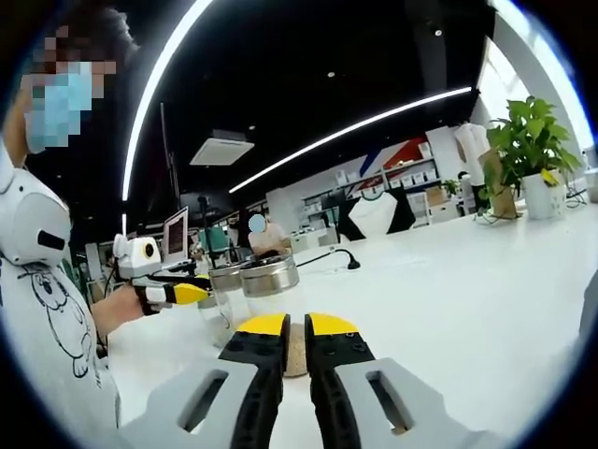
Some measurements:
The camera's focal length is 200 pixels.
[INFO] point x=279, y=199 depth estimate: 575.1 cm
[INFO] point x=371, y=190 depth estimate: 498.4 cm
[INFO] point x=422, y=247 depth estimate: 51.6 cm
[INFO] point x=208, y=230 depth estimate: 197.4 cm
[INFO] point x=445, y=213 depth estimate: 210.3 cm
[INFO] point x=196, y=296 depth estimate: 22.8 cm
